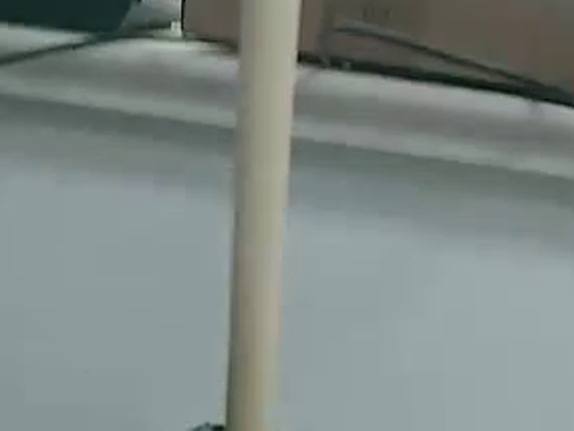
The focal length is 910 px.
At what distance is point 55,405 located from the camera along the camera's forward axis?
0.463 metres

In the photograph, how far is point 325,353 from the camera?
1.389 ft

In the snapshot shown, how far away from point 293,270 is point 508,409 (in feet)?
0.385

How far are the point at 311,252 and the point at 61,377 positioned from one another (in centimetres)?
14.8

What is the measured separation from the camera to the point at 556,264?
15.27 inches

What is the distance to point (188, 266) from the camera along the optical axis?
43.0 centimetres

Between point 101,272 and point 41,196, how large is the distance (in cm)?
4.6

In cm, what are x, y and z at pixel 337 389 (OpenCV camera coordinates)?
(2.4, 8.3, 42.6)

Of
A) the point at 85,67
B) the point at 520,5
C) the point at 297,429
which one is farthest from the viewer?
the point at 297,429

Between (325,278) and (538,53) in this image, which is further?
(325,278)

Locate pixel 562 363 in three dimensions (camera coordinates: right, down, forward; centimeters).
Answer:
(12.2, 6.6, 39.7)

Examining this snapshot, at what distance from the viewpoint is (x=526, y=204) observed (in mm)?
384

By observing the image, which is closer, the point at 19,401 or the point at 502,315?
the point at 502,315

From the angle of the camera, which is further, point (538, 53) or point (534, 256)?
point (534, 256)

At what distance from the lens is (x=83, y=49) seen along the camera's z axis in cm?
38.8

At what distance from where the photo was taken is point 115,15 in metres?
0.397

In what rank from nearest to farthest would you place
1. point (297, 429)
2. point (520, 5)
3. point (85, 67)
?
1. point (520, 5)
2. point (85, 67)
3. point (297, 429)

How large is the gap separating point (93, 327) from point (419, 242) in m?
0.168

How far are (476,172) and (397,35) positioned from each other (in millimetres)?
68

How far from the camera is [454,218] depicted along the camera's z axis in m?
0.394

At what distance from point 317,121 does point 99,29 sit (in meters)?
0.104

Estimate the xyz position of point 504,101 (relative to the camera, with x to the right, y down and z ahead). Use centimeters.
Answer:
(8.4, -4.4, 35.4)

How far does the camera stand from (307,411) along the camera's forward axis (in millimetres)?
432
